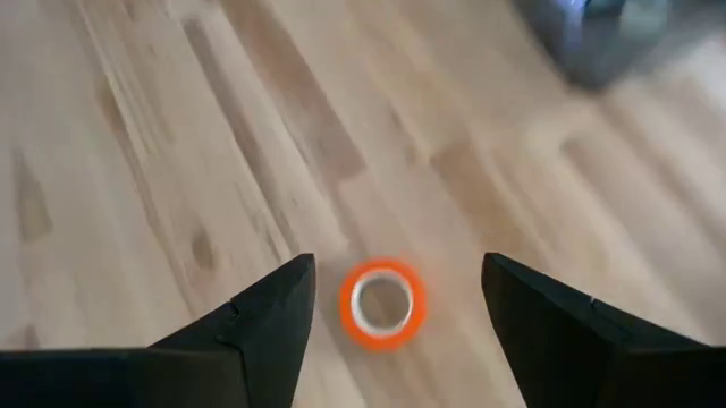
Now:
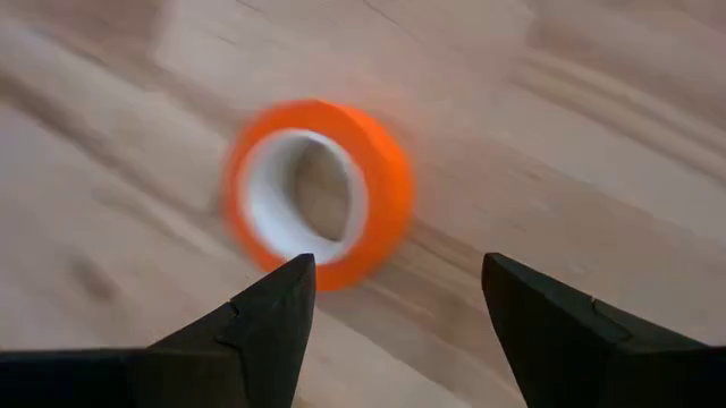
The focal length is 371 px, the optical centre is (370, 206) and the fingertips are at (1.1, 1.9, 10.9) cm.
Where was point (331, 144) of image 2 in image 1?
[402, 278]
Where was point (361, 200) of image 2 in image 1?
[410, 304]
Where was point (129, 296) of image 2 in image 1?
[223, 274]
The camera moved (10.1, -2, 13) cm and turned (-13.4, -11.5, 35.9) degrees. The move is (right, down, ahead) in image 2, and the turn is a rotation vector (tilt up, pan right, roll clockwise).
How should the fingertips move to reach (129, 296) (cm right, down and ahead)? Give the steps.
Match in image 1: (223, 274)
Lens distortion: small
With the camera's turn undone = (223, 274) rotated by (13.4, 11.5, -35.9) degrees = (339, 236)
Disparity in x = 339 - 129 = 210 px
Pixels from centre = 339 - 370 = -31 px
Depth = (focal length * move right - pixels from centre * move ahead) / disparity = (371 * 10.1 - (-31) * 13) / 210 = (3747.1 - (-403)) / 210 = 4150.1 / 210 = 19.8 cm
Right of the camera ~ -13.0 cm
Down from the camera ~ 4.9 cm
From the fingertips = (right, down, depth) - fingertips = (-13.0, 4.9, 19.8) - (1.1, 1.9, 10.9) = (-14.1, 3.0, 8.9) cm
If I closed now, would that point be between the fingertips? no
